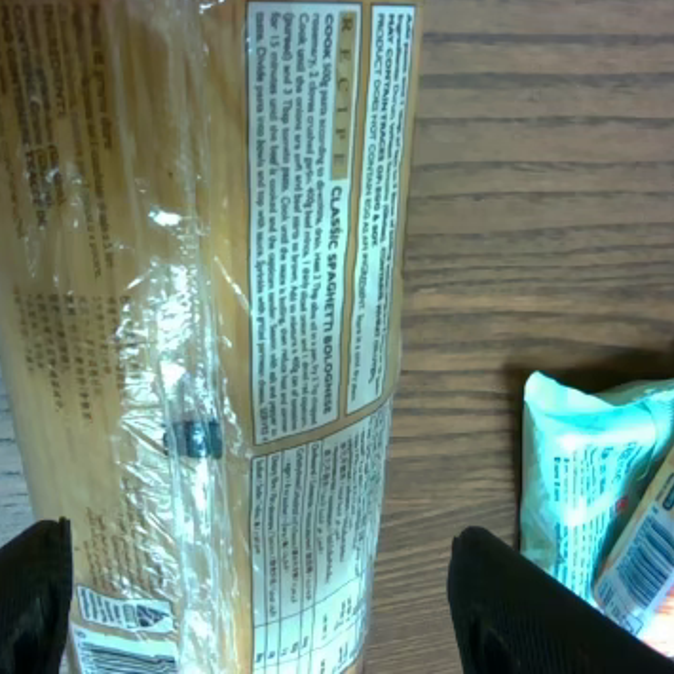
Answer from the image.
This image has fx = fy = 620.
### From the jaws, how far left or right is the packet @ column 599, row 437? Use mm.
88mm right.

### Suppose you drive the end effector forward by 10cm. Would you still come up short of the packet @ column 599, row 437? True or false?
False.

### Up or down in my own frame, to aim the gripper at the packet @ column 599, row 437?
Down.

